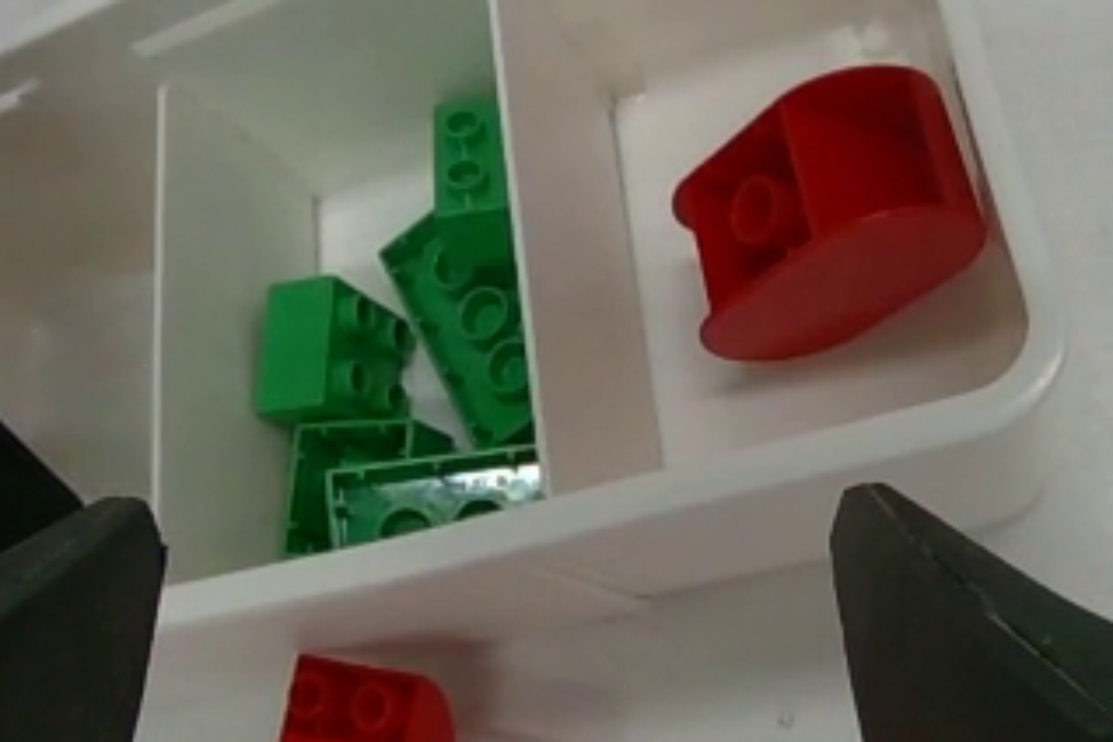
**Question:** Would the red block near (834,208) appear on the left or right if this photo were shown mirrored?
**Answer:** left

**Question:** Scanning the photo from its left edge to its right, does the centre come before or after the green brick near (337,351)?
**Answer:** after

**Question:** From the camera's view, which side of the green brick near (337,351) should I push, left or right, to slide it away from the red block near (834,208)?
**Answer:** right

